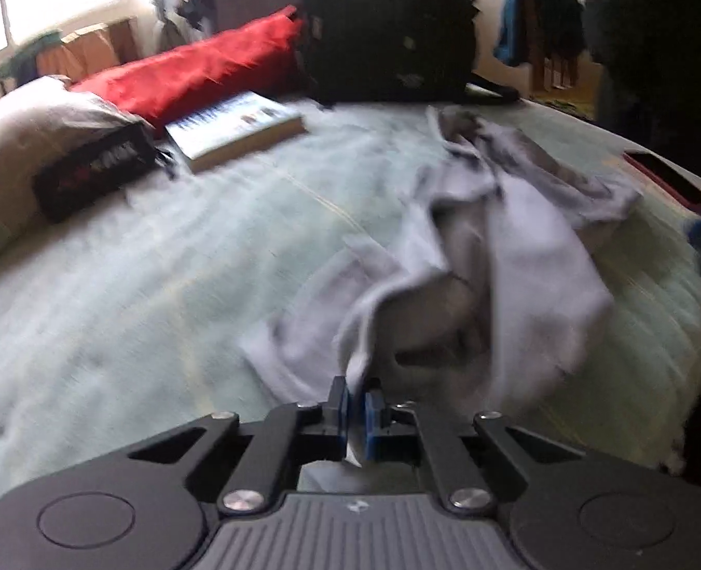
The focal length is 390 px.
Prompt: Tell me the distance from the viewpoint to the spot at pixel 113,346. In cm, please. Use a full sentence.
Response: Judging by eye, the spot at pixel 113,346 is 25.2 centimeters from the camera.

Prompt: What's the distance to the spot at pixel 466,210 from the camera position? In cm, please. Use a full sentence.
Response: The spot at pixel 466,210 appears at a camera distance of 23.8 centimeters.

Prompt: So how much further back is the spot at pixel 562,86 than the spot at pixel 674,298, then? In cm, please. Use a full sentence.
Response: The spot at pixel 562,86 sits deeper in the scene than the spot at pixel 674,298, by 91.8 centimeters.

